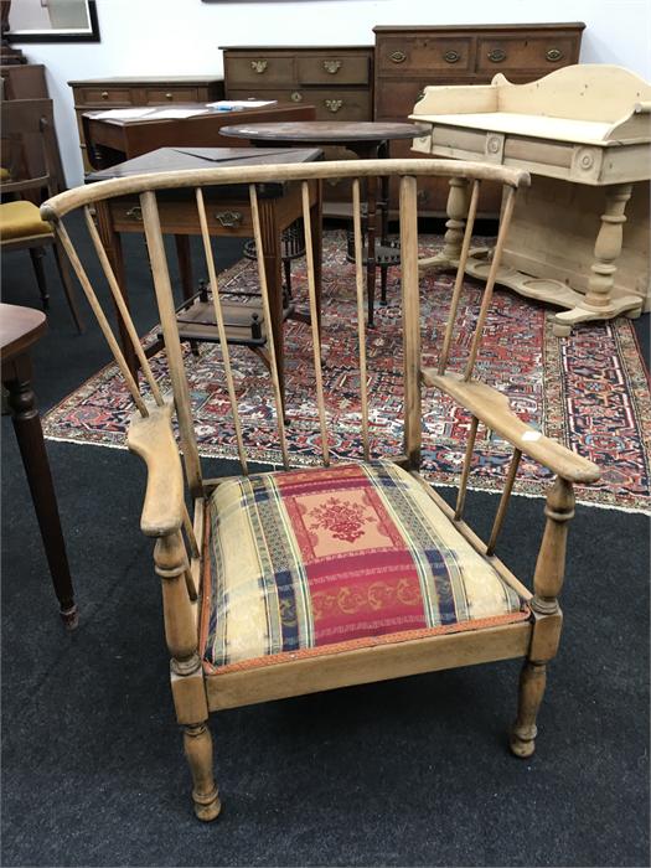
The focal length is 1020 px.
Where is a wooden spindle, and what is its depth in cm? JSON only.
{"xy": [172, 339], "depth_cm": 186.6}
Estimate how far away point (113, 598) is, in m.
2.308
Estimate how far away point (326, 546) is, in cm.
173.9
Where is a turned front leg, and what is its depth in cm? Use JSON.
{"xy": [186, 672], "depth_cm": 159.7}
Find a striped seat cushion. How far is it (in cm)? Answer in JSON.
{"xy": [337, 567], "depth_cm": 169.1}
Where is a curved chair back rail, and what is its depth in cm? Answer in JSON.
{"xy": [283, 175], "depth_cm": 184.0}
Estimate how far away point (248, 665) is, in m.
1.612
